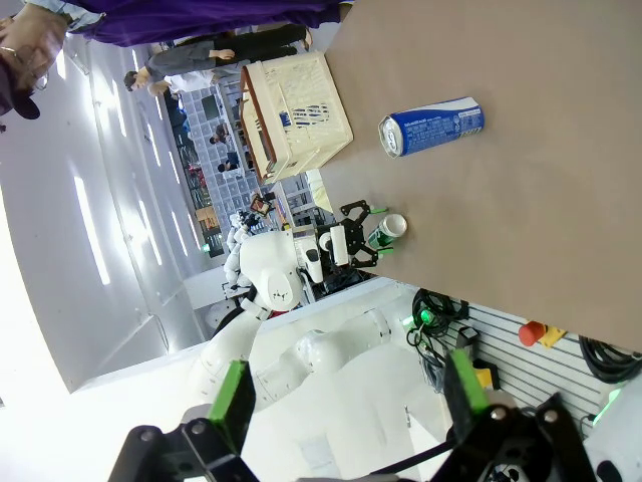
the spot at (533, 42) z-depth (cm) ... 28.5
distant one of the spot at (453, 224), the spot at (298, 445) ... spot at (298, 445)
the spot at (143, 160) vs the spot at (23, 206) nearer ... spot at (23, 206)
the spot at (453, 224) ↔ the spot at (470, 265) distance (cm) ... 7.1
